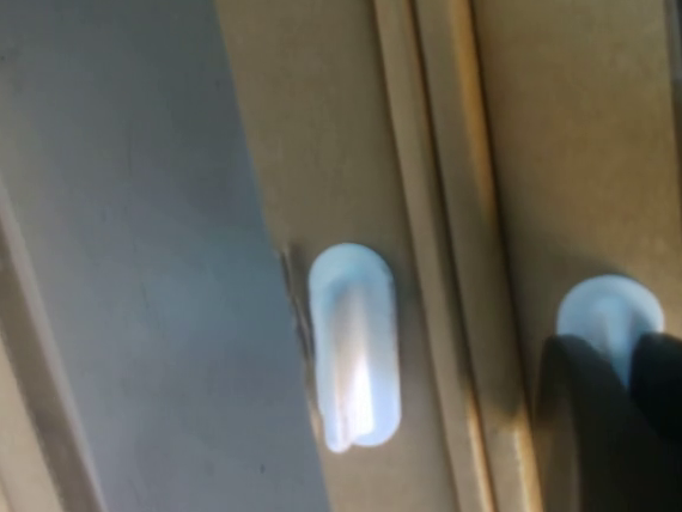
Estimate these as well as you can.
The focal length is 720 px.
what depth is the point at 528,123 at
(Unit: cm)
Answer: 11
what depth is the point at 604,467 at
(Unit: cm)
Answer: 7
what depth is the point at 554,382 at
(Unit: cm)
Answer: 10
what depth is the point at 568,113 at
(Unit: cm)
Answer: 11
